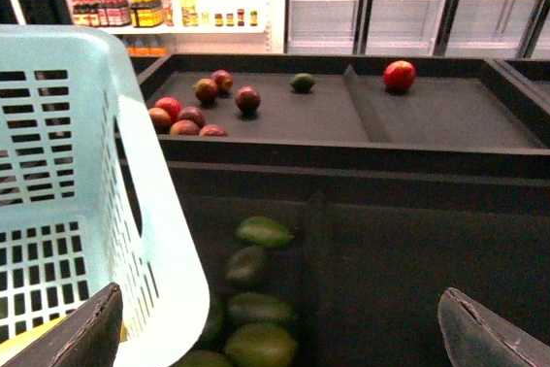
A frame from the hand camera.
Prompt: What advance is still needed to bring the fingertips level with the basket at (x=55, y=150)? Answer in cm.
Response: That'd be 27 cm.

Prompt: What advance is still needed to bring the fingertips level with the avocado? Answer in cm.
Response: That'd be 25 cm.

Prompt: right shift needed to reach the basket?
Response: No

Prompt: What vertical offset, in the gripper frame, lies between the avocado and the gripper's approach axis? Answer in cm.
Response: Roughly 30 cm down.

